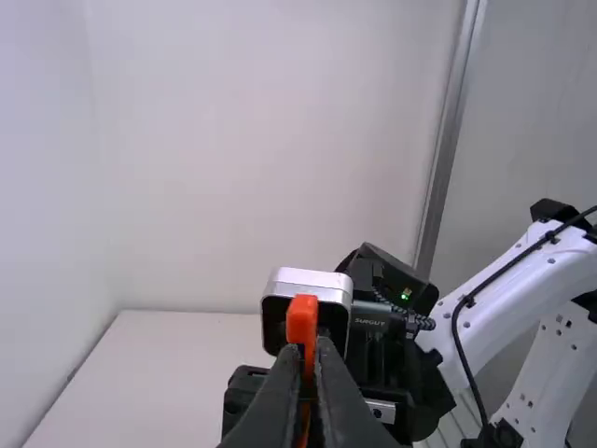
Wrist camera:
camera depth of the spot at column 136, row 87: 797mm
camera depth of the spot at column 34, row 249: 632mm
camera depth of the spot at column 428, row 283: 275mm
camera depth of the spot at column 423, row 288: 272mm
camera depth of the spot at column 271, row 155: 869mm
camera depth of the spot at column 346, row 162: 889mm
